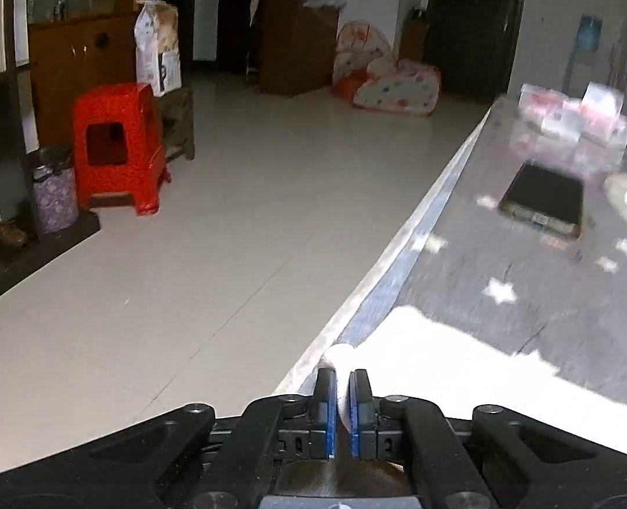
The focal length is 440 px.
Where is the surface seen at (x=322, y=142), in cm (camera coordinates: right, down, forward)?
(5.1, -69.9, 264.7)

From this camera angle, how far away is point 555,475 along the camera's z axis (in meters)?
0.057

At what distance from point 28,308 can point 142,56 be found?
3.950 ft

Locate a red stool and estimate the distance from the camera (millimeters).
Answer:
(117,143), 1605 millimeters

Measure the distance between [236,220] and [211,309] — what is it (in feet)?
1.827

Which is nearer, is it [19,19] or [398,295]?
[398,295]

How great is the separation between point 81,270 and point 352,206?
117.1cm

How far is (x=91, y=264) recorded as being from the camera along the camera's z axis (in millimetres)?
1458

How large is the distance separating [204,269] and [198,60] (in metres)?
3.825

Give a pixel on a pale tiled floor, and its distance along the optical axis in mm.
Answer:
(198, 214), 1794 mm

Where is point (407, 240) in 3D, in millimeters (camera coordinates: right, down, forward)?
(67, -10, 306)

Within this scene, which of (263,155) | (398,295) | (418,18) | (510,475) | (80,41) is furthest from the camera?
(418,18)

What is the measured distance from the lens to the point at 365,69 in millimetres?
3706

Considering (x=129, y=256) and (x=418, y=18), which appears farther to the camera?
(x=418, y=18)

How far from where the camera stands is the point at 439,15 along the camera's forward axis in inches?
161.61

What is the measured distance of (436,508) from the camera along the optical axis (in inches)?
2.16

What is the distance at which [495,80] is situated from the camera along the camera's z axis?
13.806 ft

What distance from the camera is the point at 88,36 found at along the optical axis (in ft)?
5.095

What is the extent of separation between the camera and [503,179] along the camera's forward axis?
0.436 m
